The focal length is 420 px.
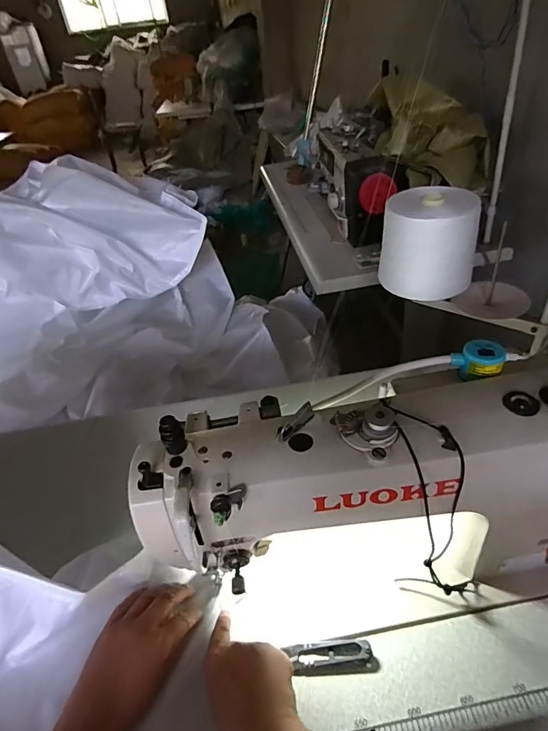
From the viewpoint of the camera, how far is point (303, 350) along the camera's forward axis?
1.35 meters

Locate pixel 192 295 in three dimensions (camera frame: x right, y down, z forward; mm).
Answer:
(-289, -247, 1500)

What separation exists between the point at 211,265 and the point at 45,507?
1101mm

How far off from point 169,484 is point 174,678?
0.756ft

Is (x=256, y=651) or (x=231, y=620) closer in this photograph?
(x=256, y=651)

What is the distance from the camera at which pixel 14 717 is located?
384 millimetres

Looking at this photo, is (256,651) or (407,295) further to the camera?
(407,295)

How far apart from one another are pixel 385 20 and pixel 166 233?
1529mm

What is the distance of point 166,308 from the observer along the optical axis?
4.664 ft

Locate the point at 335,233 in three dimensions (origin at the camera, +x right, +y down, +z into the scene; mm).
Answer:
(189, -405, 1290)

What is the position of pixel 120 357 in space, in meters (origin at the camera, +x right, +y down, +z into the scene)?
(-0.391, -0.019, 1.079)

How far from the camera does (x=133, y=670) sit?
1.247ft

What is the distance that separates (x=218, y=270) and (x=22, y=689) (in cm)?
133.3

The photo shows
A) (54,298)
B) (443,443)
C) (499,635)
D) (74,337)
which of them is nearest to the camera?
(443,443)

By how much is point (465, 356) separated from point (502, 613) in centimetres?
27.9

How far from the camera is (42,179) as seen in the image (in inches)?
44.97

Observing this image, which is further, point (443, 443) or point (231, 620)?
point (231, 620)

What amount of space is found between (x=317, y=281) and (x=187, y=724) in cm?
92.5

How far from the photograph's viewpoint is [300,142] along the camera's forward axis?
209.9 cm

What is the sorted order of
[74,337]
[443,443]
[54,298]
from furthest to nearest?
[54,298], [74,337], [443,443]

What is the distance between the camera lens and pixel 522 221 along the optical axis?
1209 millimetres

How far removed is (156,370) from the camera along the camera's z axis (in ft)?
3.71

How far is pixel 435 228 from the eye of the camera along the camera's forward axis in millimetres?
680
